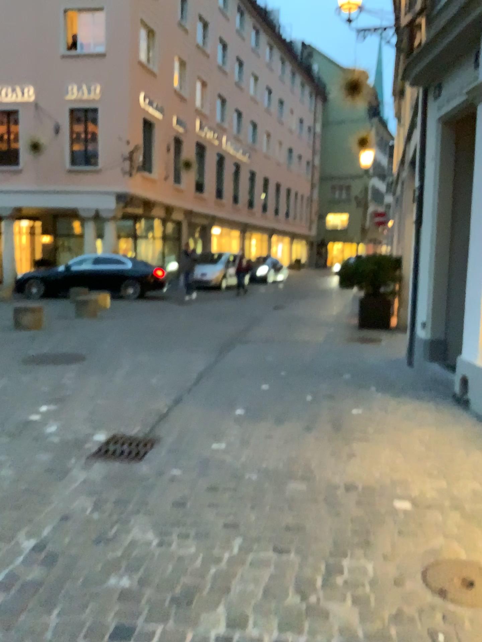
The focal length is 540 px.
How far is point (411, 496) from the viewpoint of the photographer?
296cm

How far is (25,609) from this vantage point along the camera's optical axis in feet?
6.54

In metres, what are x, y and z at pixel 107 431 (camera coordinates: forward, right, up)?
(4.08, -1.00, -0.89)

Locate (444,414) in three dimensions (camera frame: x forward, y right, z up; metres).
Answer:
(4.53, 1.72, -0.84)

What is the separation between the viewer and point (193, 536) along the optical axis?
100.0 inches

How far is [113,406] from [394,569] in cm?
303

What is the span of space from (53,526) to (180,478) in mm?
817

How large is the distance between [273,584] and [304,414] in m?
2.47

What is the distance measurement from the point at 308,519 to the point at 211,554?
0.58 m

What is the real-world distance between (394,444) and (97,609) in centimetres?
244

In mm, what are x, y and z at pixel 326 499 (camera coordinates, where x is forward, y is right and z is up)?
(2930, 469, -1006)

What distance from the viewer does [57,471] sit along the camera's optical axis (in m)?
3.29

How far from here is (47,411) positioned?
4469 mm

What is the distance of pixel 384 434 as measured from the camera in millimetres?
4023

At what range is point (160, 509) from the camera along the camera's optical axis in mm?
2826

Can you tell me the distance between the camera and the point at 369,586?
2.12 metres

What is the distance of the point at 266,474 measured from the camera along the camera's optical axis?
3283 mm
